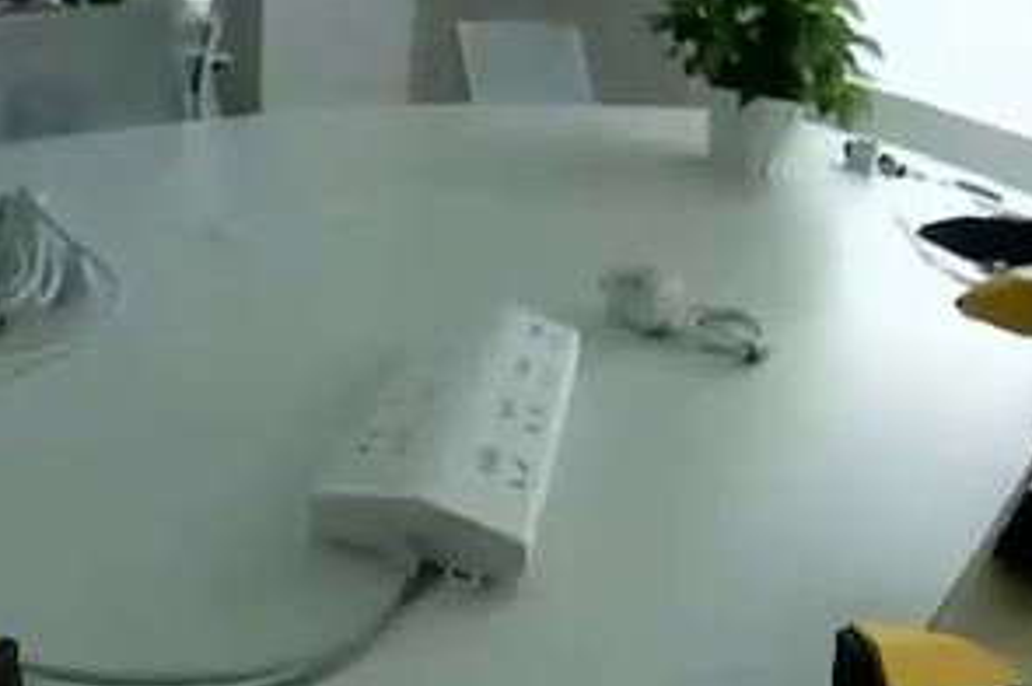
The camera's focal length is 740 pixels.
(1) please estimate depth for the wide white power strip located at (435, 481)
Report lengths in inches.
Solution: 11.6 inches
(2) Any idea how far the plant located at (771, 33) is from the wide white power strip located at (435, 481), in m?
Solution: 0.940 metres
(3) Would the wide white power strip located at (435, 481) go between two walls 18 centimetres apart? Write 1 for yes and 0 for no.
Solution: 1
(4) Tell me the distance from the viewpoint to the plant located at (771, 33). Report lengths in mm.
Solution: 935 millimetres
